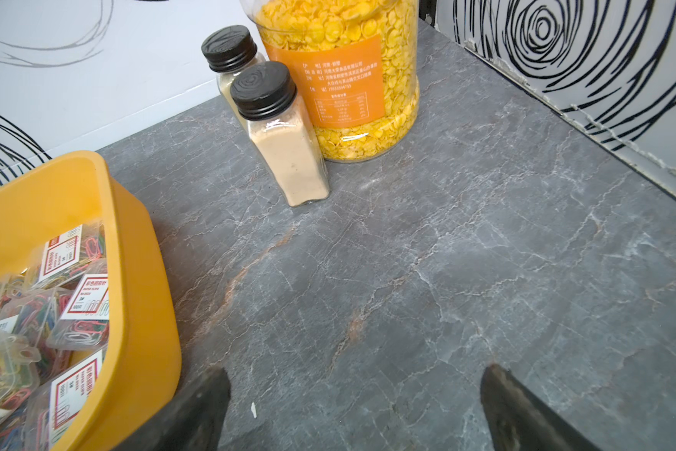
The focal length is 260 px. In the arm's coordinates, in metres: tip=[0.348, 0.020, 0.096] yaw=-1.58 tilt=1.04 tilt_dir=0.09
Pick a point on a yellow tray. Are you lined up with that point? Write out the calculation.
Yellow tray: at (68, 193)
Spot straight below the gripper: (379, 392)
Error right in the image ≈ -0.282 m
Error up in the image ≈ 0.149 m
Image right, in the arm's axes = (cos(yaw), sin(yaw)) = (cos(-1.58), sin(-1.58)) = (-0.009, -1.000)
Image up, in the arm's axes = (-sin(yaw), cos(yaw)) = (1.000, -0.009)
Move = error right × image right + error up × image up = -0.282 × (-0.009, -1.000) + 0.149 × (1.000, -0.009) = (0.152, 0.281) m
Target = tip + move = (0.348, 0.020) + (0.152, 0.281) = (0.500, 0.301) m
Distance to move = √(0.152² + 0.281²) = 0.319 m
Lined up (within 0.02 m)? 0.319 ≥ 0.02, so no
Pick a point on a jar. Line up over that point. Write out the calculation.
Jar: at (268, 100)
Spot straight below the gripper: (379, 392)
Error right in the image ≈ -0.054 m
Error up in the image ≈ 0.146 m
Image right, in the arm's axes = (cos(yaw), sin(yaw)) = (cos(-1.58), sin(-1.58)) = (-0.009, -1.000)
Image up, in the arm's axes = (-sin(yaw), cos(yaw)) = (1.000, -0.009)
Move = error right × image right + error up × image up = -0.054 × (-0.009, -1.000) + 0.146 × (1.000, -0.009) = (0.146, 0.053) m
Target = tip + move = (0.348, 0.020) + (0.146, 0.053) = (0.494, 0.073) m
Distance to move = √(0.146² + 0.053²) = 0.155 m
Lined up already (within 0.02 m)? 0.155 ≥ 0.02, so no
